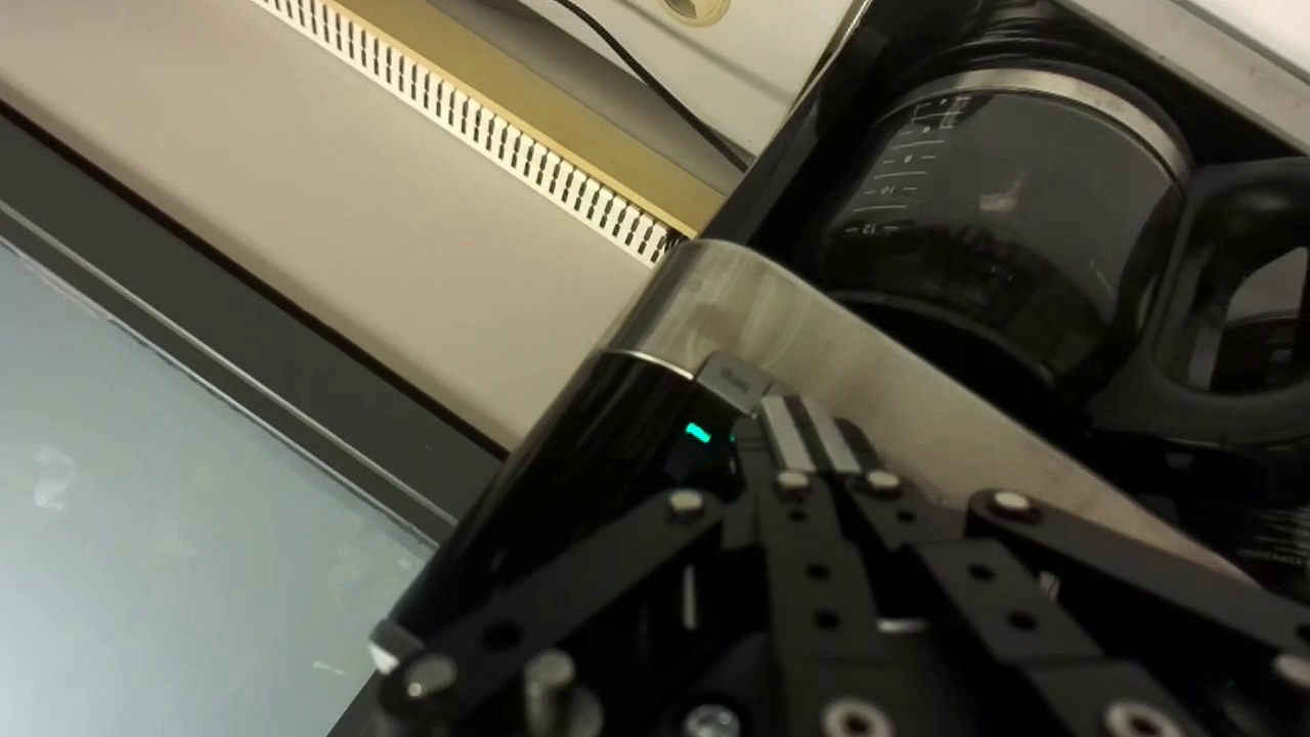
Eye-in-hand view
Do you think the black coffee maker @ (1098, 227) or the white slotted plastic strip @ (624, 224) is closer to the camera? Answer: the black coffee maker
